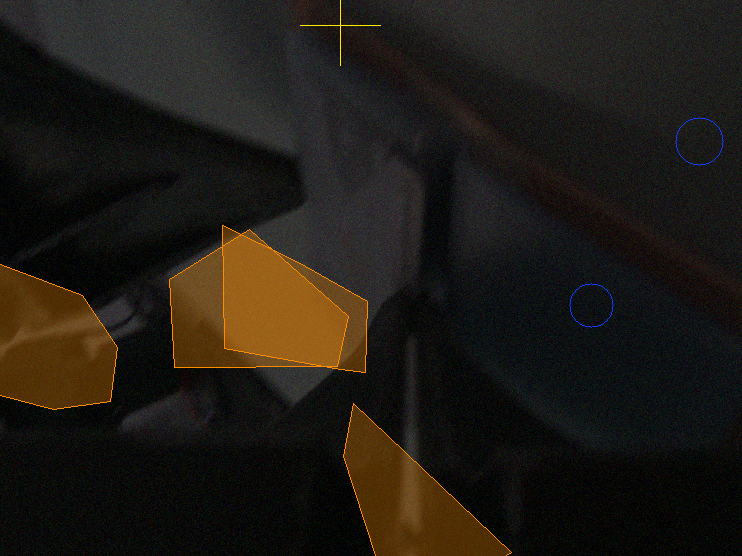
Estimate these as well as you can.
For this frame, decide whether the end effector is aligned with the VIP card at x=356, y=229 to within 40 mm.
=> Yes
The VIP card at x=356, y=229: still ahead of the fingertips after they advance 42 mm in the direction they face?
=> No
